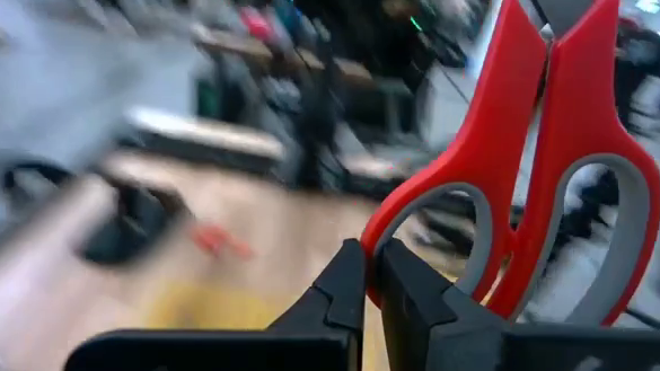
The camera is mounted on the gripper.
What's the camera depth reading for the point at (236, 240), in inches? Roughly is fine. 22 inches.
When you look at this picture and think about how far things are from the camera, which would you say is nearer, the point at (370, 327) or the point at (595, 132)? The point at (595, 132).
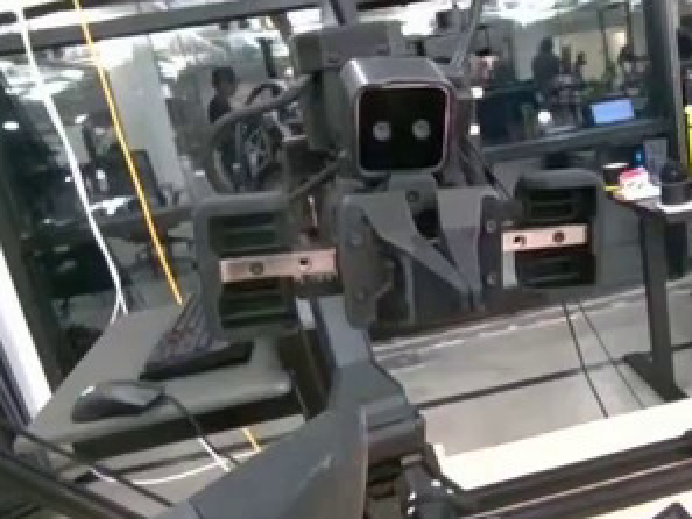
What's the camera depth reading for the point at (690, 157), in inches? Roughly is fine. 102 inches.
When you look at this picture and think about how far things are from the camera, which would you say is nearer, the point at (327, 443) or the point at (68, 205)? The point at (327, 443).
